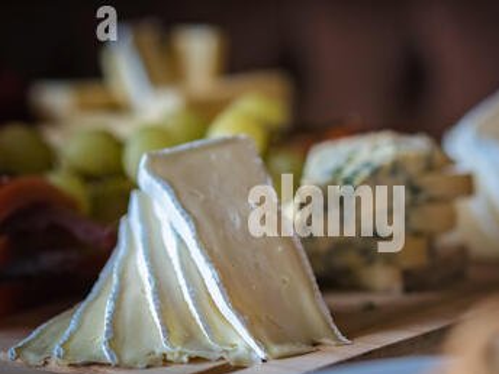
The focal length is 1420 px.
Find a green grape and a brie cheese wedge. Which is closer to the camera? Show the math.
Green grape: pixel (92, 152), depth ~ 47.4 cm
Brie cheese wedge: pixel (192, 274), depth ~ 38.6 cm
Comparison: 38.6 < 47.4
Closer to the camera: brie cheese wedge
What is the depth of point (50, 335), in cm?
39.2
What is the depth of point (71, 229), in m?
0.449
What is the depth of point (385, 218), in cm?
46.2
